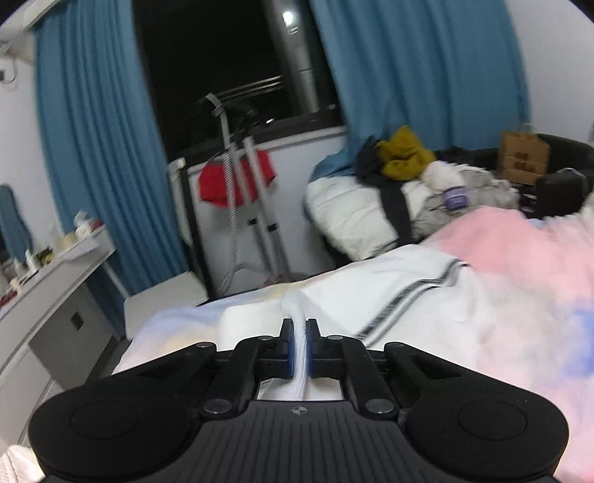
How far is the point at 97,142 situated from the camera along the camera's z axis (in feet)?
3.950

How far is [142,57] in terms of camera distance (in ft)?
3.676

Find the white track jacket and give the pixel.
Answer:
(390,297)

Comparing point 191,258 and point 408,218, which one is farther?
point 191,258

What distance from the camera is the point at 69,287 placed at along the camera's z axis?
96.8 centimetres

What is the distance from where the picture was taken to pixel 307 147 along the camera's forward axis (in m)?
1.398

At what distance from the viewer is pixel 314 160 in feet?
4.676

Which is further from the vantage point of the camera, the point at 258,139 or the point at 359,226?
the point at 258,139

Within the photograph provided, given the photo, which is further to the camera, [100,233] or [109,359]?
[109,359]

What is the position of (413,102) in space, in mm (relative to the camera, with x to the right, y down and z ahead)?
(619, -853, 1260)

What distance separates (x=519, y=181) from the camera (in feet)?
3.923

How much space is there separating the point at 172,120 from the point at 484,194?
1664 mm

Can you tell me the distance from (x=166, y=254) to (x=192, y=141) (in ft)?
2.265

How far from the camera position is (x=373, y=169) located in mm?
1133

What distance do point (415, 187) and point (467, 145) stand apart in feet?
2.517

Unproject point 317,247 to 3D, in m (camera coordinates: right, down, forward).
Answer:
(0.101, -0.064, 1.628)

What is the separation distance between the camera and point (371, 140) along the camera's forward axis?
1.225 m

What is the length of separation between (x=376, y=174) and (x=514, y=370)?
1.005 metres
